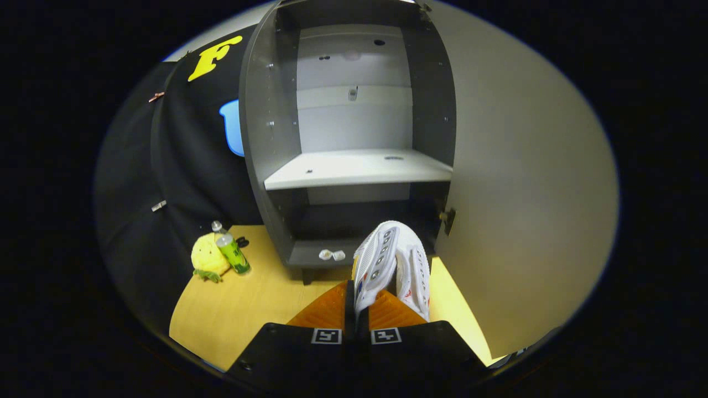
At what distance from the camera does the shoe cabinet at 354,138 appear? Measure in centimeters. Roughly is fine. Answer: 49
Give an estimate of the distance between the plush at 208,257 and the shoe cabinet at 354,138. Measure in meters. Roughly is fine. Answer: 0.59
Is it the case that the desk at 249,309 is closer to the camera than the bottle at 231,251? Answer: yep
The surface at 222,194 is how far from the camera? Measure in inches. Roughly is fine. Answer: 23
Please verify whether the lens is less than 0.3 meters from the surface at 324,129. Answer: nope
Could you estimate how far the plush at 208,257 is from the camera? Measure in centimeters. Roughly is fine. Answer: 37
